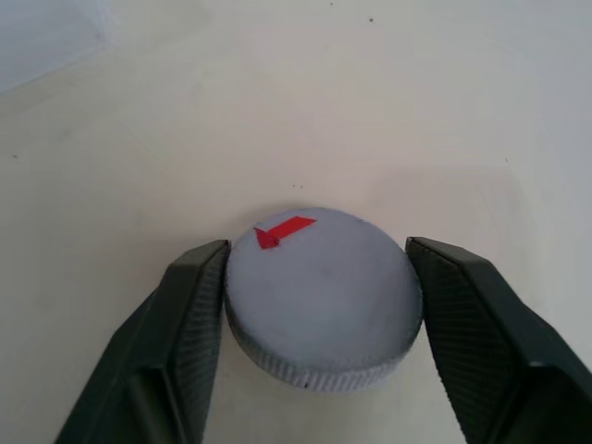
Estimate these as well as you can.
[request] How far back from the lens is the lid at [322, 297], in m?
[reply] 0.084 m
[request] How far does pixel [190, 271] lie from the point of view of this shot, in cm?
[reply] 7.4 cm
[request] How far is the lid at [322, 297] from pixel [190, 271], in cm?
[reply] 3.0 cm
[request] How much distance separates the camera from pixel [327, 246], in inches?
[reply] 3.7 in
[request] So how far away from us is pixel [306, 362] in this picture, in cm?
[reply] 7.3 cm
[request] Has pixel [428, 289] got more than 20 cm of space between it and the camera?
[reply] no
